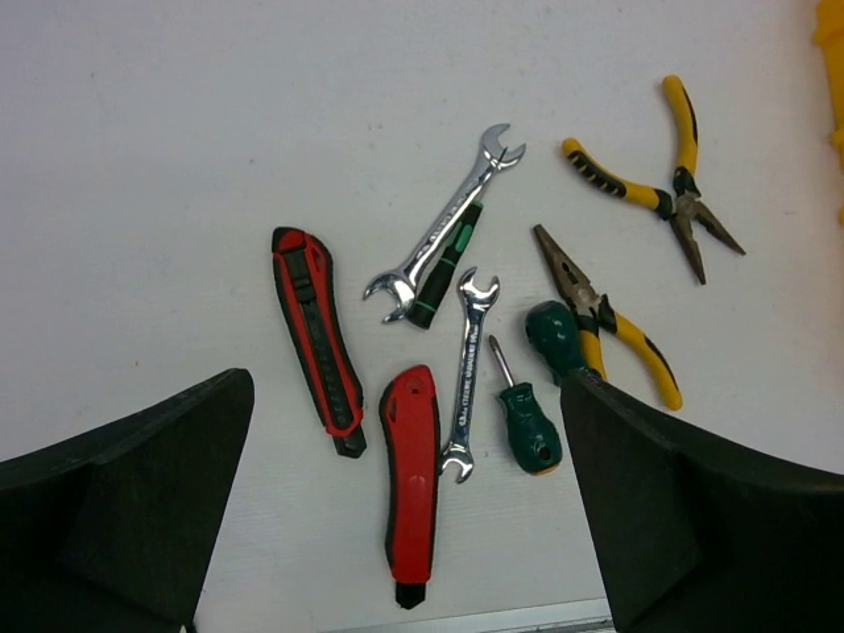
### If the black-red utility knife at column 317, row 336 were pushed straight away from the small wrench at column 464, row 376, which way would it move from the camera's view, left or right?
left

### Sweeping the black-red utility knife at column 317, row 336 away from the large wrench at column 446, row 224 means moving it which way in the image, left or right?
left

